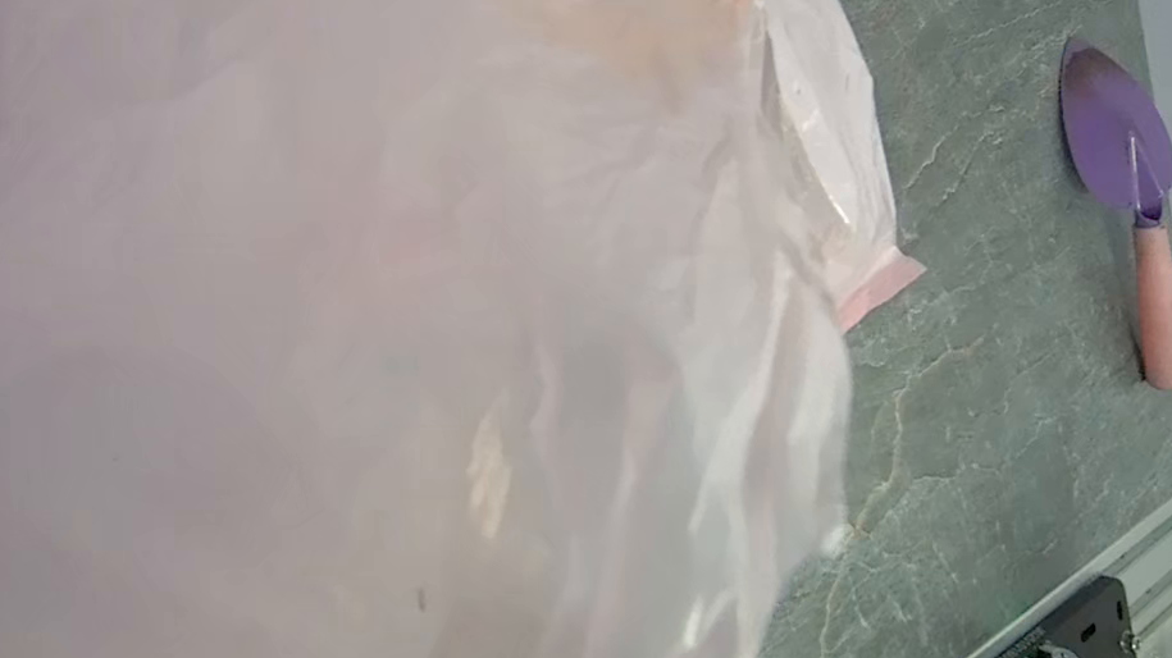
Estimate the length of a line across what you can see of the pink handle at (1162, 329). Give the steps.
True size ≈ 9.8 cm
Endpoints: (1149, 226), (1171, 389)
Size in pixels = √((1171 - 1149)² + (389 - 226)²) = 164 px
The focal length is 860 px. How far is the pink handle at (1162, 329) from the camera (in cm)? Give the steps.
Distance = focal length · true size / size in pixels = 860 · 9.8 / 164 = 51.4 cm
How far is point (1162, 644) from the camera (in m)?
0.543
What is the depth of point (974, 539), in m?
0.458
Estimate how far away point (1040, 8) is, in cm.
52.8
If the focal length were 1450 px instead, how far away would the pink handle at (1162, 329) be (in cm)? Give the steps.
Distance = focal length · true size / size in pixels = 1450 · 9.8 / 164 = 86.6 cm
